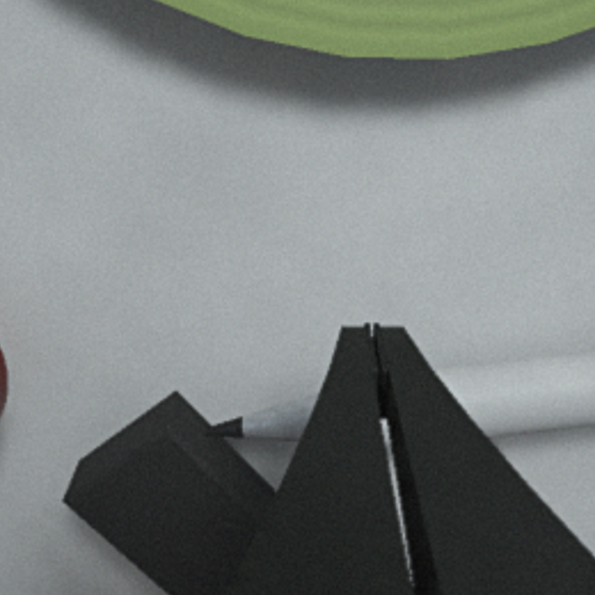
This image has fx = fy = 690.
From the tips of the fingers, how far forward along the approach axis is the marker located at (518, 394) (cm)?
3.4 centimetres

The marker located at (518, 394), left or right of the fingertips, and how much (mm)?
right 40 millimetres

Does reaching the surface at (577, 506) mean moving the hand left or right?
right

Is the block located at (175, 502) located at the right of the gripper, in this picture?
no

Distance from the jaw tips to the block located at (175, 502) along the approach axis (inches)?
1.1 inches

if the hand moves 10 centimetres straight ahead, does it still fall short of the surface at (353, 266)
no

